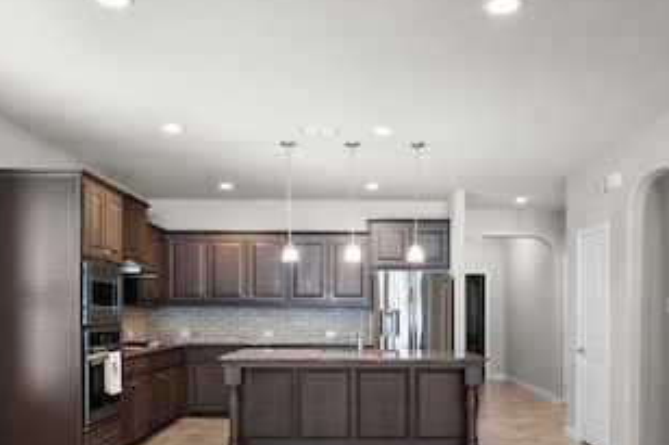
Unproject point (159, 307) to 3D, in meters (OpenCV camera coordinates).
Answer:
(-2.23, 1.12, 8.36)

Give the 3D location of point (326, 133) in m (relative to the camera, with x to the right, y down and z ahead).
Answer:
(-0.05, -0.69, 5.40)

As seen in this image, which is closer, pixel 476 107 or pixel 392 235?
pixel 476 107

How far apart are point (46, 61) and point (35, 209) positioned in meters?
1.29

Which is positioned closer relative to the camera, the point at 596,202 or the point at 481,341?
the point at 596,202

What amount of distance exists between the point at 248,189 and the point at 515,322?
6.01 meters

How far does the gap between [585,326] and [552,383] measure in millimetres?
3556

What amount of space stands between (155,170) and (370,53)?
3.73 meters

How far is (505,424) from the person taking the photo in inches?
283

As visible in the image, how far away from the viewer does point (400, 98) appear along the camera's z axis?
14.9ft

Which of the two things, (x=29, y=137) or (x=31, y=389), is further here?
(x=29, y=137)

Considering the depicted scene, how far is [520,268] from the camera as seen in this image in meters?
11.3

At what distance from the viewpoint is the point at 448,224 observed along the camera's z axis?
811cm

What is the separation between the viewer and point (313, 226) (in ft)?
27.6

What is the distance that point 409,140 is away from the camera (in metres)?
5.57

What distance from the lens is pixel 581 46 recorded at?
11.9 feet

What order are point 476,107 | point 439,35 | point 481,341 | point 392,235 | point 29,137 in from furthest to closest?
1. point 481,341
2. point 392,235
3. point 29,137
4. point 476,107
5. point 439,35

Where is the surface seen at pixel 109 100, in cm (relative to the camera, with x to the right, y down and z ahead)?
(-154, -81, 471)

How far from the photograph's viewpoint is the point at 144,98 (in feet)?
15.2

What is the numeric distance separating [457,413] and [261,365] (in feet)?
5.58

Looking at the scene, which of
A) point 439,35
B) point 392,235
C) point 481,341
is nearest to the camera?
point 439,35

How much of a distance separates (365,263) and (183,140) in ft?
10.5

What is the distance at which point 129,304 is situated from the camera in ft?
24.7
